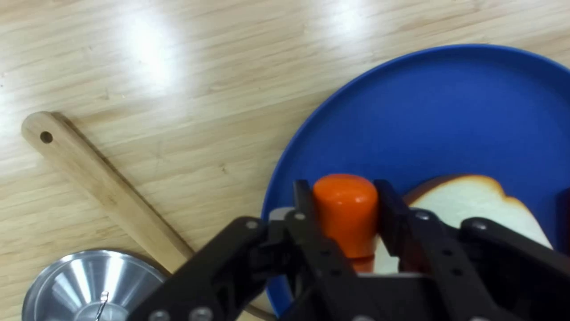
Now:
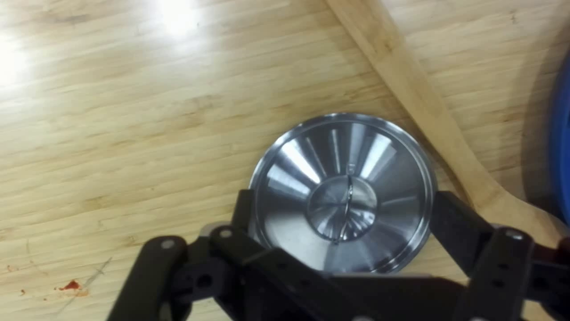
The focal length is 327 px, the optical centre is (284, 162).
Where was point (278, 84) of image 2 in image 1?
[39, 226]
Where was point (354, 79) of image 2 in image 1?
[101, 220]
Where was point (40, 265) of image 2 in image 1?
out of view
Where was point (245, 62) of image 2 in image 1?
[8, 210]
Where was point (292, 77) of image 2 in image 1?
[49, 220]
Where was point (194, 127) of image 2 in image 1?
out of view
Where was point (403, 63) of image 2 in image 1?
[129, 212]
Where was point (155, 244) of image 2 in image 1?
on the gripper
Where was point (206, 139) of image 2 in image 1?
out of view
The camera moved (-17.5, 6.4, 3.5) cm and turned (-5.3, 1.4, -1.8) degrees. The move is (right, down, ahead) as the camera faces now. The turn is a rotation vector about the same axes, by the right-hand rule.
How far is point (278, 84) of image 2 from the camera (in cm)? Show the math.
Match in image 1: (39, 226)
Lens distortion: small
Corrected for the turn = (39, 226) rotated by (5.3, -1.4, 1.8) degrees = (28, 188)
Disparity in x = 28 - 278 = -250 px
Pixels from centre = 28 - 284 = -256 px
Depth = (focal length · move right - pixels from centre · move ahead) / disparity = (327 · (-17.5) - (-256) · 3.5) / (-250) = (-5722.5 - (-896)) / (-250) = -4826.5 / (-250) = 19.3 cm
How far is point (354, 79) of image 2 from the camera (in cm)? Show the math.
Match in image 1: (101, 220)
Lens distortion: small
Corrected for the turn = (101, 220) rotated by (5.3, -1.4, 1.8) degrees = (91, 184)
Disparity in x = 91 - 354 = -263 px
Pixels from centre = 91 - 284 = -193 px
Depth = (focal length · move right - pixels from centre · move ahead) / disparity = (327 · (-17.5) - (-193) · 3.5) / (-263) = (-5722.5 - (-675.5)) / (-263) = -5047 / (-263) = 19.2 cm
